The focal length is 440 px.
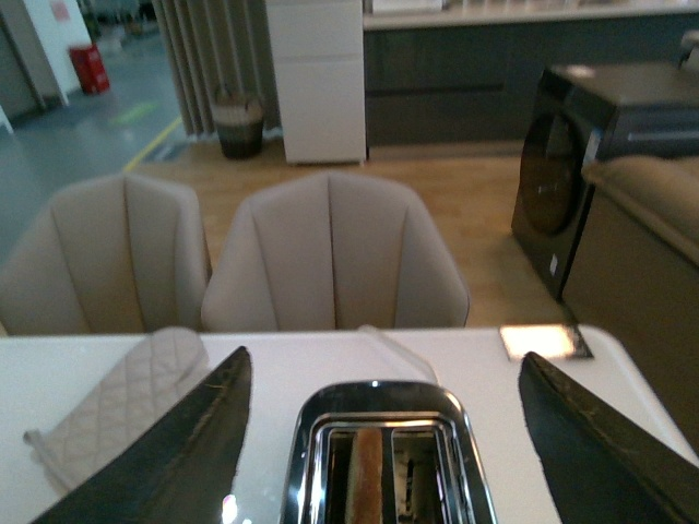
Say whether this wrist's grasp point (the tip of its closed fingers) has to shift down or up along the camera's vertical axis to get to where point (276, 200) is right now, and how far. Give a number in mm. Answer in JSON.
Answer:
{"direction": "up", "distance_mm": 149}

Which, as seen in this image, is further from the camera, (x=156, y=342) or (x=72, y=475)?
(x=156, y=342)

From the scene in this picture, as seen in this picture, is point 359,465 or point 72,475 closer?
point 359,465

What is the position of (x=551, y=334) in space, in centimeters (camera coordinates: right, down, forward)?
(32.7, 11.0, 70.3)

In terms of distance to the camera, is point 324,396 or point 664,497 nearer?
point 664,497

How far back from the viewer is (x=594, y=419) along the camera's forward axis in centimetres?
7.6

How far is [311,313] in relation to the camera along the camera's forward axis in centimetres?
88.2

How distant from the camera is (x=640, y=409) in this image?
581mm

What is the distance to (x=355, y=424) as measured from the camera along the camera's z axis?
0.367 m

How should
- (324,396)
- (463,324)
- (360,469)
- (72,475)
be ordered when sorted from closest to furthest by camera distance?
(360,469)
(324,396)
(72,475)
(463,324)

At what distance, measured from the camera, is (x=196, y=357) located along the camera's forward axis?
65.9 centimetres

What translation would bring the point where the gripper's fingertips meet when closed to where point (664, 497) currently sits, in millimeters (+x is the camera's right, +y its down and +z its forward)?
(37, 10, -39)

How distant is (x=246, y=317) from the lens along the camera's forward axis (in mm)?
810

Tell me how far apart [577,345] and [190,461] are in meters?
0.731

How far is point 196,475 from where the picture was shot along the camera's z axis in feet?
0.234

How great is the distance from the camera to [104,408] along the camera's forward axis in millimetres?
577

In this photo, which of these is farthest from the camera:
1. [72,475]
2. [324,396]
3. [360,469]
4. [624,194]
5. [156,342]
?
[624,194]

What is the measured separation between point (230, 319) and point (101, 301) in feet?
1.227

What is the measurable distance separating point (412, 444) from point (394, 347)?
0.328m

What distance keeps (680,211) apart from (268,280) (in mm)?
1104

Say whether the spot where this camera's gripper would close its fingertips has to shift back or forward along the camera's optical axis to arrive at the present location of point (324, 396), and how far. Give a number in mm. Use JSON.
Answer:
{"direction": "forward", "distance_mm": 290}

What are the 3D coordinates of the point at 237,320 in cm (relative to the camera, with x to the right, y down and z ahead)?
(-20.5, 9.8, 79.6)

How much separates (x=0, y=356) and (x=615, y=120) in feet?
5.802

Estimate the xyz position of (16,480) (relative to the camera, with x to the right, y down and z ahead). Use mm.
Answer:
(-409, 264, 531)

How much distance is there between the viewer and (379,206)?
84.3cm

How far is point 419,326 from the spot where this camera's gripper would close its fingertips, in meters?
0.762

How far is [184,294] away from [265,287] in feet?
0.542
